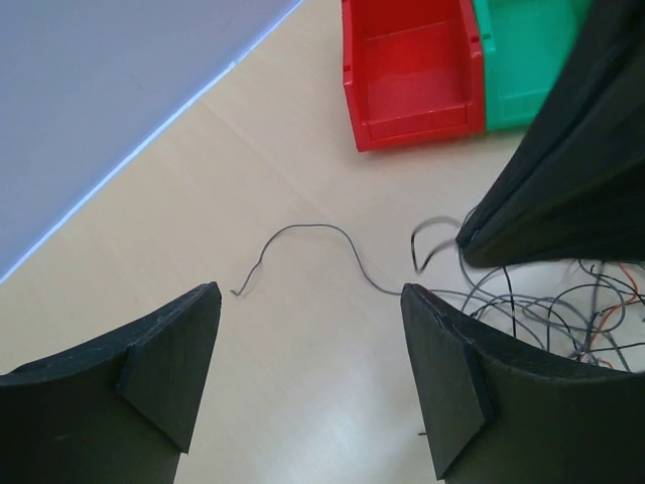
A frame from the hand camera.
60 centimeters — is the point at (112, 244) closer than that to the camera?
Yes
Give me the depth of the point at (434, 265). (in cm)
35.8 centimeters
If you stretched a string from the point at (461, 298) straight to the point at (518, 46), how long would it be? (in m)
0.276 meters
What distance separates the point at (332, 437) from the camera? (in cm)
33.2 centimeters
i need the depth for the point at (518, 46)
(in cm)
40.9 centimeters
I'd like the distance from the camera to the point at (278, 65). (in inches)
19.5 inches
